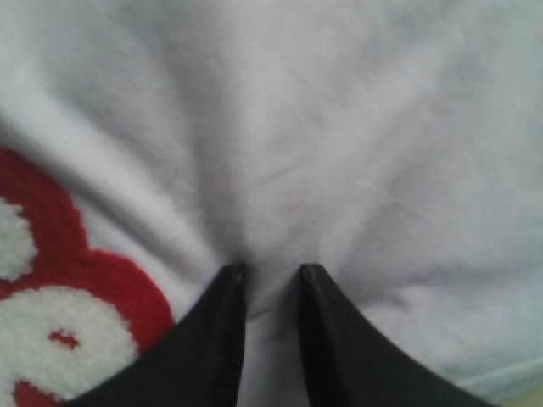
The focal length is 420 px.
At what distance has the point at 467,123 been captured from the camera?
0.11 m

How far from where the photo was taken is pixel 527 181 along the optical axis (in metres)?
0.12

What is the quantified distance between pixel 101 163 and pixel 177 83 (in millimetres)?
28

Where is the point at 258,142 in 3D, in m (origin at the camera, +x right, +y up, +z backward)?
(-0.003, 0.011, -0.105)

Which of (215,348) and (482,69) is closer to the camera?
(215,348)

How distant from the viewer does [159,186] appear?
10.9 centimetres

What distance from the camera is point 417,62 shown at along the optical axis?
108mm

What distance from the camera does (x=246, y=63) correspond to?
3.98 inches

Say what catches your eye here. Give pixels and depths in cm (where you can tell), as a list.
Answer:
- red band [64,340]
- T-shirt [339,128]: 10.9 cm

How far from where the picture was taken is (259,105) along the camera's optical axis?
10.3 cm

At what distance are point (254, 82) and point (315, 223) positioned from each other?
1.61 inches

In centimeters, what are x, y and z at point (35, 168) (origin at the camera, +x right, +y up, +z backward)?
(-6.0, 0.4, -10.7)

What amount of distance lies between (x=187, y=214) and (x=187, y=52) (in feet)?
0.14

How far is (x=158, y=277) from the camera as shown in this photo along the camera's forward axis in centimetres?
11.7

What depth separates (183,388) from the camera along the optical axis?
0.06 metres

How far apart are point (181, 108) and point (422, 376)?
77mm
